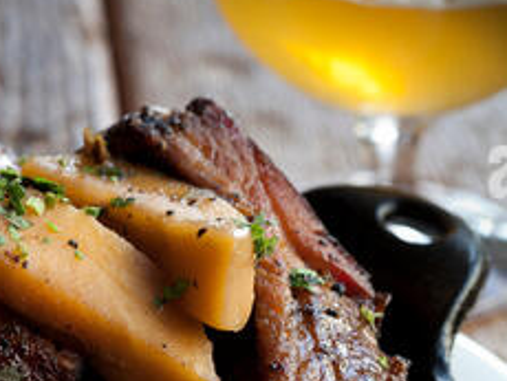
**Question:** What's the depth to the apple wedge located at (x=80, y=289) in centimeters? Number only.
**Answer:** 42.6

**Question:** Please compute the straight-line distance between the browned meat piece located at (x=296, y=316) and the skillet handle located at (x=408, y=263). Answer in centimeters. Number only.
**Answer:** 8.3

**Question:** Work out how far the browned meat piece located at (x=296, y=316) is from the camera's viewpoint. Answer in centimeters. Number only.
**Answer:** 44.9

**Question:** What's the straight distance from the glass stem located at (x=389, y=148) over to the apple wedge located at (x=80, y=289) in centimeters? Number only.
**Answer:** 29.1

